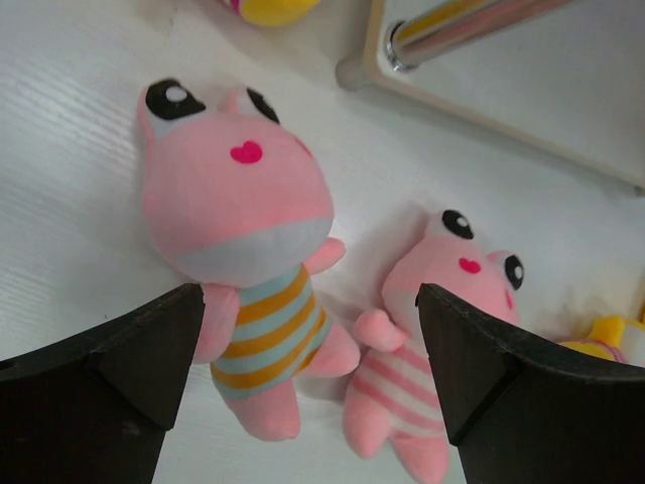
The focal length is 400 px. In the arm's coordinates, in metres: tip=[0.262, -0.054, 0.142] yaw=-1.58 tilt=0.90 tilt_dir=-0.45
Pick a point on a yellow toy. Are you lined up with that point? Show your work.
Yellow toy: at (265, 17)
Spot straight below the gripper: (261, 269)
Gap right in the image: about 0.014 m
Gap up in the image: about 0.135 m
Image right, in the arm's axes = (cos(yaw), sin(yaw)) = (cos(-1.58), sin(-1.58)) = (-0.009, -1.000)
Image up, in the arm's axes = (-sin(yaw), cos(yaw)) = (1.000, -0.009)
Move = gap right * image right + gap up * image up = 0.014 * (-0.009, -1.000) + 0.135 * (1.000, -0.009) = (0.135, -0.015) m
Goal = tip + move = (0.262, -0.054) + (0.135, -0.015) = (0.397, -0.069) m
Length of the move = sqrt(0.135^2 + (-0.015)^2) = 0.136 m
Lined up (within 0.02 m)? 0.136 >= 0.02, so no
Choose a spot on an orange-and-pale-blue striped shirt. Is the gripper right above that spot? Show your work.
Orange-and-pale-blue striped shirt: at (283, 327)
Spot straight below the gripper: (261, 269)
Gap right in the image: about 0.016 m
Gap up in the image: about -0.036 m
Image right, in the arm's axes = (cos(yaw), sin(yaw)) = (cos(-1.58), sin(-1.58)) = (-0.009, -1.000)
Image up, in the arm's axes = (-sin(yaw), cos(yaw)) = (1.000, -0.009)
Move = gap right * image right + gap up * image up = 0.016 * (-0.009, -1.000) + (-0.036) * (1.000, -0.009) = (-0.036, -0.016) m
Goal = tip + move = (0.262, -0.054) + (-0.036, -0.016) = (0.226, -0.070) m
Length of the move = sqrt((-0.036)^2 + (-0.016)^2) = 0.039 m
Lined up (within 0.02 m)? 0.039 >= 0.02, so no
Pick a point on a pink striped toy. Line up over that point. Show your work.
Pink striped toy: at (390, 400)
Spot straight below the gripper: (261, 269)
Gap right in the image: about 0.104 m
Gap up in the image: about -0.108 m
Image right, in the arm's axes = (cos(yaw), sin(yaw)) = (cos(-1.58), sin(-1.58)) = (-0.009, -1.000)
Image up, in the arm's axes = (-sin(yaw), cos(yaw)) = (1.000, -0.009)
Move = gap right * image right + gap up * image up = 0.104 * (-0.009, -1.000) + (-0.108) * (1.000, -0.009) = (-0.109, -0.103) m
Goal = tip + move = (0.262, -0.054) + (-0.109, -0.103) = (0.153, -0.157) m
Length of the move = sqrt((-0.109)^2 + (-0.103)^2) = 0.150 m
Lined up already (within 0.02 m)? 0.150 >= 0.02, so no
